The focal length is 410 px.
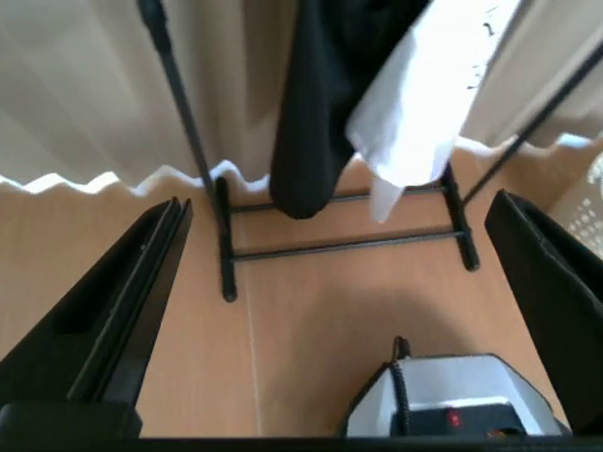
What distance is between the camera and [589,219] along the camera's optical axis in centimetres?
105.4

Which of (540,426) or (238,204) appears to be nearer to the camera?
(540,426)

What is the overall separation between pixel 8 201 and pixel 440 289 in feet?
4.556

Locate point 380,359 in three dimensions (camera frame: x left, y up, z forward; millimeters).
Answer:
(-218, -372, 1121)

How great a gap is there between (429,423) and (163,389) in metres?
0.666

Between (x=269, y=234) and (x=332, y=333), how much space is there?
0.367 m

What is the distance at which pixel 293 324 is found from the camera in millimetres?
1156

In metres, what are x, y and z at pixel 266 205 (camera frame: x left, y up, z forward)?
(0.111, 0.067, 1.316)

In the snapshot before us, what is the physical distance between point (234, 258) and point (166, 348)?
0.315m

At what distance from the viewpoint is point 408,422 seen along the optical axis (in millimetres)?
835

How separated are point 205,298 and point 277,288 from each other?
209mm

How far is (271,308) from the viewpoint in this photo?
117.7cm

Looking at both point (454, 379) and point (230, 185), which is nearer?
point (454, 379)

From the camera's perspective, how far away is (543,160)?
1441mm

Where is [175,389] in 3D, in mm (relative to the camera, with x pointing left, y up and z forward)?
(331, -430, 1064)

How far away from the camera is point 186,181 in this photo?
53.42 inches

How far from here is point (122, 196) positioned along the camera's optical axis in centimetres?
132.5

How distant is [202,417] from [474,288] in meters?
0.860

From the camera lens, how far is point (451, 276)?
48.96 inches

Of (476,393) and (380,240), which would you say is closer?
(476,393)

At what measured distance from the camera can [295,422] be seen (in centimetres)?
103.7
